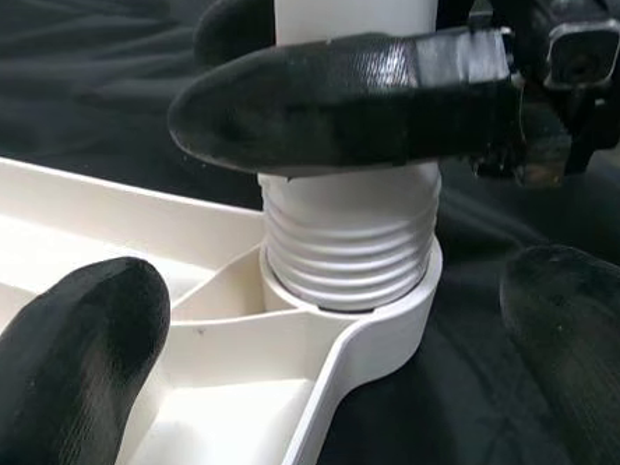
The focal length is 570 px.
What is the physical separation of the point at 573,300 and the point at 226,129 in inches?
2.41

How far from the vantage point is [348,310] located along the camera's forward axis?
0.516ft

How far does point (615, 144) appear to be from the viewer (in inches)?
4.84

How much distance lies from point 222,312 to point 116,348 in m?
0.11

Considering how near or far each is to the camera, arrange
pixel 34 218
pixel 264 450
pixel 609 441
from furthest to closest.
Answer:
pixel 34 218 → pixel 264 450 → pixel 609 441

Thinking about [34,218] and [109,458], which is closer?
[109,458]

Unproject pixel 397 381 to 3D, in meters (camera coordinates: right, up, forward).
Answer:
(0.027, -0.047, 0.182)

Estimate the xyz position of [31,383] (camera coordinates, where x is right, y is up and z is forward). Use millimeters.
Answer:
(-30, -16, 60)

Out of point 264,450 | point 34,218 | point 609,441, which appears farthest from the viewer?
point 34,218

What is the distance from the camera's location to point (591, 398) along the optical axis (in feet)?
0.25

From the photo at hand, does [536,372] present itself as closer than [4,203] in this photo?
Yes

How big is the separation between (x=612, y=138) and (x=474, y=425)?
0.09 m

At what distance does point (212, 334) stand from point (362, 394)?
0.05 metres

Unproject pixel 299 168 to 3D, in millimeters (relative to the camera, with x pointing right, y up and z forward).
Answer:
(-2, 11, 101)

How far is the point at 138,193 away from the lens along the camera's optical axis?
21.2 centimetres

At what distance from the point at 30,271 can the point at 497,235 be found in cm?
18.2

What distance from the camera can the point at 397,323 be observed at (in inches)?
6.36

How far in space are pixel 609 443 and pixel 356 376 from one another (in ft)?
0.33

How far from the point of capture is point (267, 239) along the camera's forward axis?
6.58 inches

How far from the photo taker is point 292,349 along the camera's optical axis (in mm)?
164

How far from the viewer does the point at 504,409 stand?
172 millimetres

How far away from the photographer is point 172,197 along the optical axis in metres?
0.21

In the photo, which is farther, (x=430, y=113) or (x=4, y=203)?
(x=4, y=203)
